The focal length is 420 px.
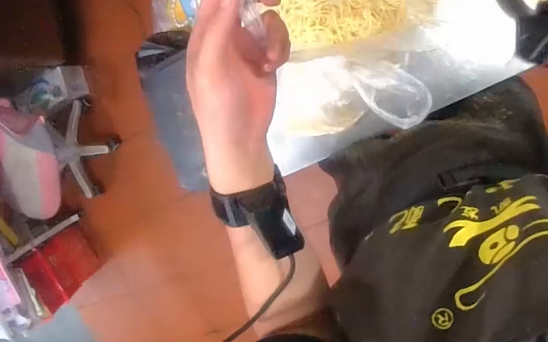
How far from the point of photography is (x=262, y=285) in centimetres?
41.3

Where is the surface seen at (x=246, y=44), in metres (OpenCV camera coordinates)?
(-0.026, -0.104, 0.344)

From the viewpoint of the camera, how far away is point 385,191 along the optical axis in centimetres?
45.7

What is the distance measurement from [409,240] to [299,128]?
0.385 m

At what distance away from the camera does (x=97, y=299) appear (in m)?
1.806

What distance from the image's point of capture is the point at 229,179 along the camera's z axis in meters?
0.351

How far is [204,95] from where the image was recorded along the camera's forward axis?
0.304 metres

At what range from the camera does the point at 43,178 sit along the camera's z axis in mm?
1349

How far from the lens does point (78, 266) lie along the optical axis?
1.810m

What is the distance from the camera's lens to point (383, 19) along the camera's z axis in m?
0.564

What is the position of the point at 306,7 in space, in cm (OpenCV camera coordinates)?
(4.0, -23.7, 58.2)

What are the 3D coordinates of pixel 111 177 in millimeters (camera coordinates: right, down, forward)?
(-725, 54, 1753)

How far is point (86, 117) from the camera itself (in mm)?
1704
